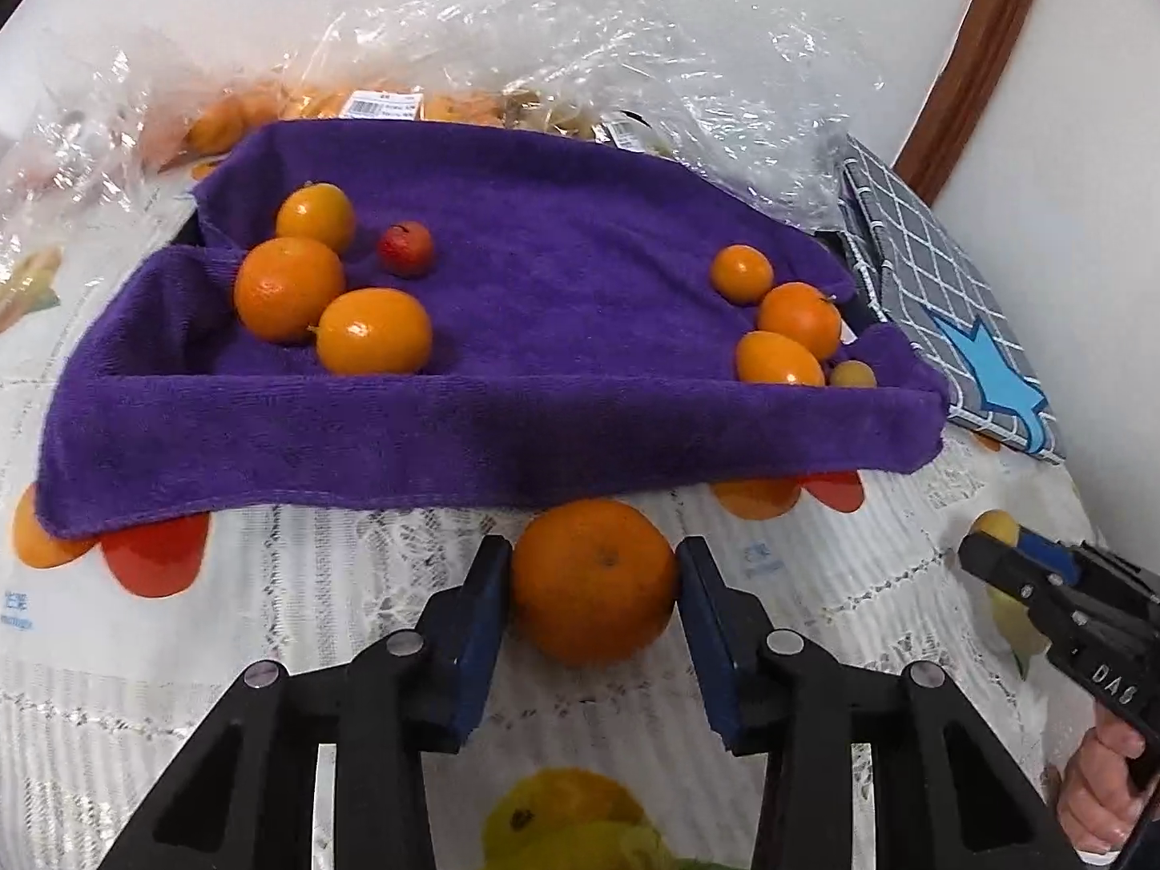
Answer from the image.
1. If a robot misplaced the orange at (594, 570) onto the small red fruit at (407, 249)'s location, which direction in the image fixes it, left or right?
Right
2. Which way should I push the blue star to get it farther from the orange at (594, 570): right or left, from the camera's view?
Right
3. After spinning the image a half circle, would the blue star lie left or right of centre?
Left
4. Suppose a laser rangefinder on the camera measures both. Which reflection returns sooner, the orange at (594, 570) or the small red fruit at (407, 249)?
The orange
